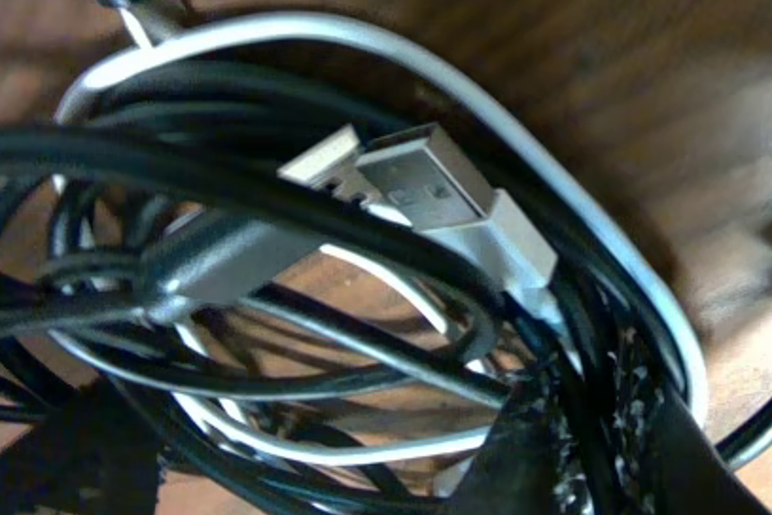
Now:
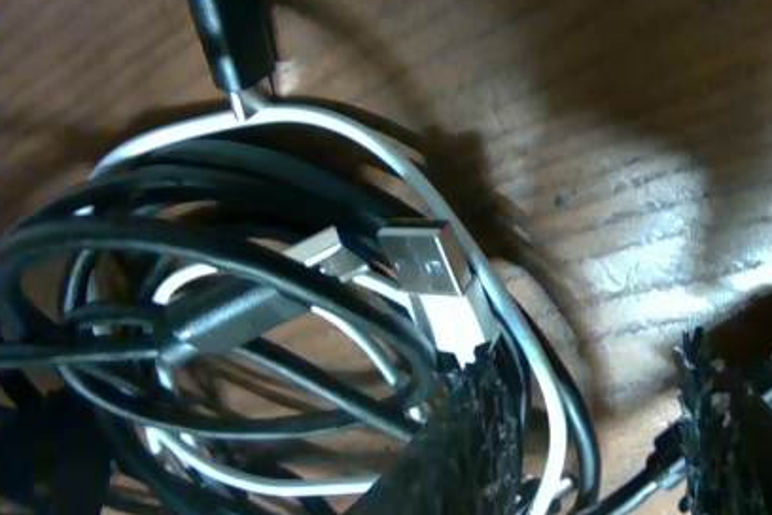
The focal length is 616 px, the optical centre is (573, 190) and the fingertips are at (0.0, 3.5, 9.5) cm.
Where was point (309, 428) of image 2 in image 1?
[354, 386]
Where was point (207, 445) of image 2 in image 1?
[248, 411]
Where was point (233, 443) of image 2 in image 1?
[273, 405]
